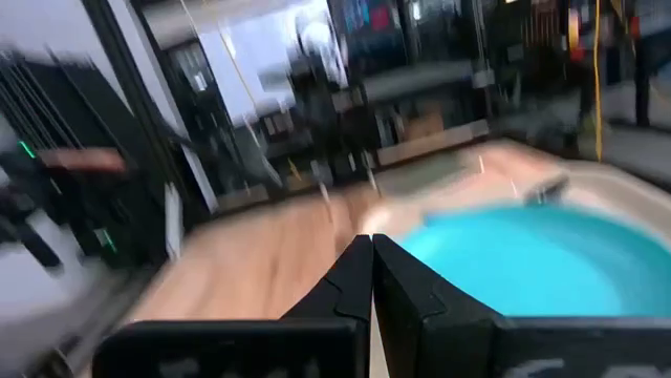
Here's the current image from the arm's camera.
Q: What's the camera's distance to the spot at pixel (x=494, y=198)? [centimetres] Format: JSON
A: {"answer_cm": 51.5}
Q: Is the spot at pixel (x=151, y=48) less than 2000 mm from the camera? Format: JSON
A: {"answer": false}
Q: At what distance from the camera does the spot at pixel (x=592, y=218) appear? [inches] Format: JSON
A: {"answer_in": 14.1}
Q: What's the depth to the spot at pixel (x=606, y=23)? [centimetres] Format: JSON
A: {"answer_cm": 236.5}
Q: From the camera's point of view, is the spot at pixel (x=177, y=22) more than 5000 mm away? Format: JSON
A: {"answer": false}
